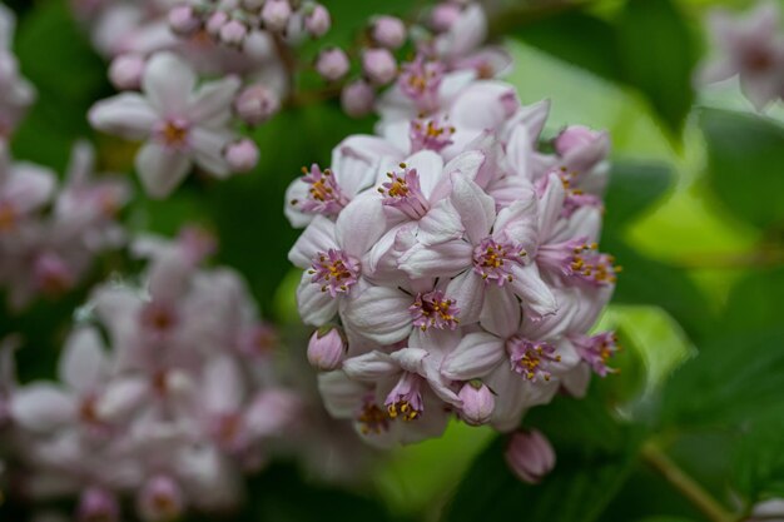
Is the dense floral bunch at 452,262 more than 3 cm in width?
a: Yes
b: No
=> a
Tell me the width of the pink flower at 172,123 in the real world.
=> 2.4 cm
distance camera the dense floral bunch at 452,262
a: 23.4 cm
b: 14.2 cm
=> a
